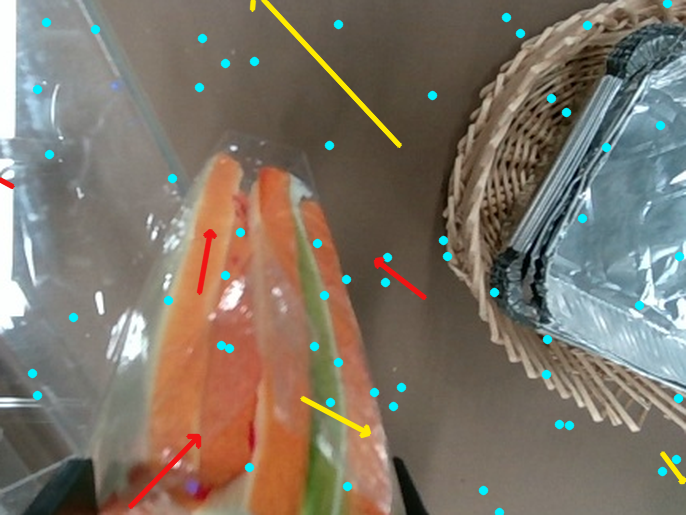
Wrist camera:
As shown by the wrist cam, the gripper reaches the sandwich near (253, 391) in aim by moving up.
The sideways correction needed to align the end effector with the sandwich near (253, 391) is 0.5 centimeters right.
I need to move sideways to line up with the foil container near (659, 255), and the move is 22.9 centimeters right.
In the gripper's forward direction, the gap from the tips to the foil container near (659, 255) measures 20.1 centimeters.
